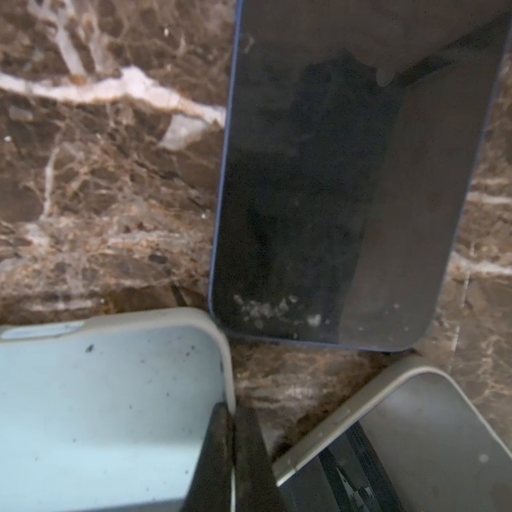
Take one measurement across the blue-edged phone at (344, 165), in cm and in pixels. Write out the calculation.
Real span ≈ 7.0 cm
Edges: (223, 153), (472, 178)
Span in the image = √((472 − 223)² + (178 − 153)²) = 250 px
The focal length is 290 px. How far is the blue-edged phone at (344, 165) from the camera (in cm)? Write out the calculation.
Depth = focal length × real span ÷ span in the image = 290 × 7.0 ÷ 250 = 8.1 cm
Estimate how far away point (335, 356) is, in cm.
9.8
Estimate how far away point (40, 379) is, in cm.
9.0
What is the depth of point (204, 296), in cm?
9.1
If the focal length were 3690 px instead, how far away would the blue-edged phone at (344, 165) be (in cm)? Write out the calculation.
Depth = focal length × real span ÷ span in the image = 3690 × 7.0 ÷ 250 = 103.3 cm
